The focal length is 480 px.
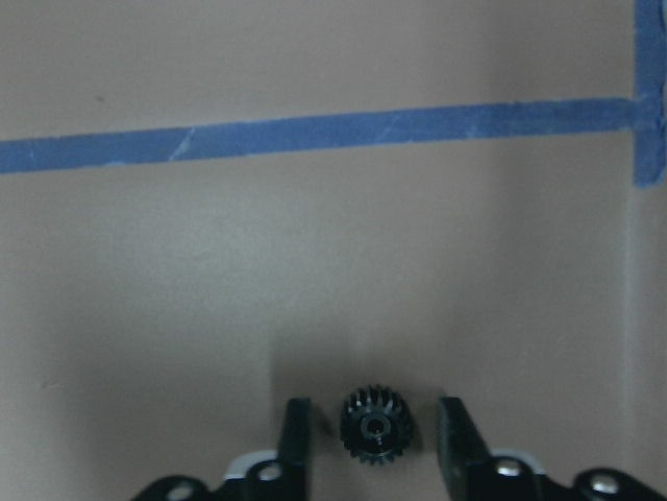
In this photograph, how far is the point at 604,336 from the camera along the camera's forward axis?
0.494ft

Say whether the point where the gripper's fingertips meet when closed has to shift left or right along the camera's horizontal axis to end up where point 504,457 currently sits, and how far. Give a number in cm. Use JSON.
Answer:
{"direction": "right", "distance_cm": 3.1}

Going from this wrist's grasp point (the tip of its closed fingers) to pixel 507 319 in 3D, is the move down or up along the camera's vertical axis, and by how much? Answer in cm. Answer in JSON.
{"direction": "up", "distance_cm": 3.6}

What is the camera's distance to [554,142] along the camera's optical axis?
14.4cm

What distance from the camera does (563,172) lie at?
145mm

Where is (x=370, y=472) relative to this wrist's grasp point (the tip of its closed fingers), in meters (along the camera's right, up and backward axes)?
(-0.001, -0.014, 0.002)

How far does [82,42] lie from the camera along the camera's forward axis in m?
0.14

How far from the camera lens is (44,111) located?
0.15m

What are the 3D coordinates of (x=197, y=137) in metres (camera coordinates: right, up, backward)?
(-0.042, 0.035, -0.147)

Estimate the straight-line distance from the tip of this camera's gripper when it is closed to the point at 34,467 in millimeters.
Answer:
115

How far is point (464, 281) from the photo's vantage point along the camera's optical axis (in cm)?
15.0

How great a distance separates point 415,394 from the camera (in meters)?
0.15

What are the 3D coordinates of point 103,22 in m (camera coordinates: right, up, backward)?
(-0.070, 0.069, -0.144)

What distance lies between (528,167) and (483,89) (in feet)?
0.09

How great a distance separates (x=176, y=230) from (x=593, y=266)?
129 mm

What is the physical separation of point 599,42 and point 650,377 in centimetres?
10.4

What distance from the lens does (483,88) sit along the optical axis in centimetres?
14.3

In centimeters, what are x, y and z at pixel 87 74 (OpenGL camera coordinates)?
(-7.6, 5.4, -14.6)

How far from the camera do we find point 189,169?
0.15 m

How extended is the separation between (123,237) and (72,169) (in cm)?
2.6

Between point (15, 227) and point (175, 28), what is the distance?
0.08 meters

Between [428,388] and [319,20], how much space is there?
0.12 m
